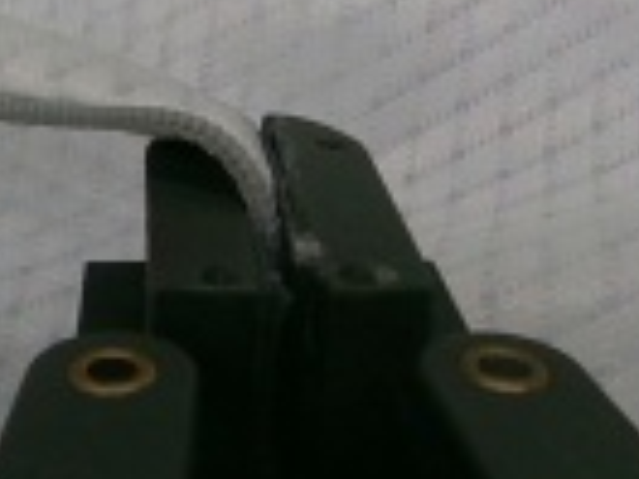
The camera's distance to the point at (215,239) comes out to 8.5cm.
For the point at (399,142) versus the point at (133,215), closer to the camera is the point at (133,215).
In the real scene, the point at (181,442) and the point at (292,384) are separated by 1.9cm, point to point.
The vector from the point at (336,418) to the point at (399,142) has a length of 8.1cm.
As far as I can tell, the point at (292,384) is 8.3cm from the camera.
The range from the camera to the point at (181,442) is 6.4cm.
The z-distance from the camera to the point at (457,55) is 15.9cm.
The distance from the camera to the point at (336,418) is 7.9cm.
